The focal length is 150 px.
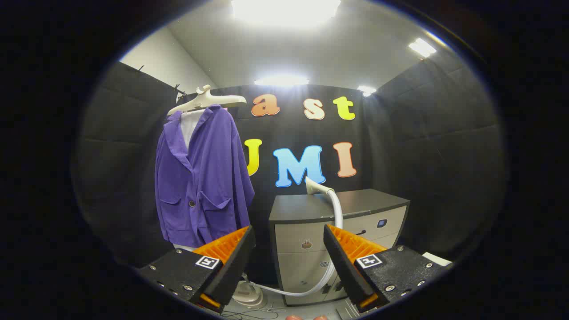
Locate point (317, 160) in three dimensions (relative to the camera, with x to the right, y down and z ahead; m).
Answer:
(0.199, -0.041, 1.004)

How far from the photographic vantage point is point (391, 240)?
39.9cm

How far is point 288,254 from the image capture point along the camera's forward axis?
382mm

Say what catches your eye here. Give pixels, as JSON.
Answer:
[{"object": "white flexible hose", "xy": [331, 266]}, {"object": "garment steamer", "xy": [249, 295]}, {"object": "cream plastic hanger", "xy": [205, 101]}]

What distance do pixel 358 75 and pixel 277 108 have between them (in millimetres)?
2698

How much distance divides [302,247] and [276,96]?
3.812ft

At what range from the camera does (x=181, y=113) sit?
0.428m

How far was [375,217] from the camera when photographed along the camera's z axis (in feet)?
1.261

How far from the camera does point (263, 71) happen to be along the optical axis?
100.50 inches

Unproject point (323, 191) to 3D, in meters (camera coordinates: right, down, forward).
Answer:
(0.131, 0.114, 0.538)

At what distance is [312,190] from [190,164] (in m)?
0.511

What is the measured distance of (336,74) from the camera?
2.457 metres

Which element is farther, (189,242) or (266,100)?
(266,100)

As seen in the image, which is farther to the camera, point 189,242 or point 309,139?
point 309,139

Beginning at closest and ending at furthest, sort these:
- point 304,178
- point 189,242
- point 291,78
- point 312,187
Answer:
point 189,242
point 312,187
point 304,178
point 291,78

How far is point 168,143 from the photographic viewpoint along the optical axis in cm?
36.4

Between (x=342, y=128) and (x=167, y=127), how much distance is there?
44.14 inches

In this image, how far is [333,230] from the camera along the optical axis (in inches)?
4.93
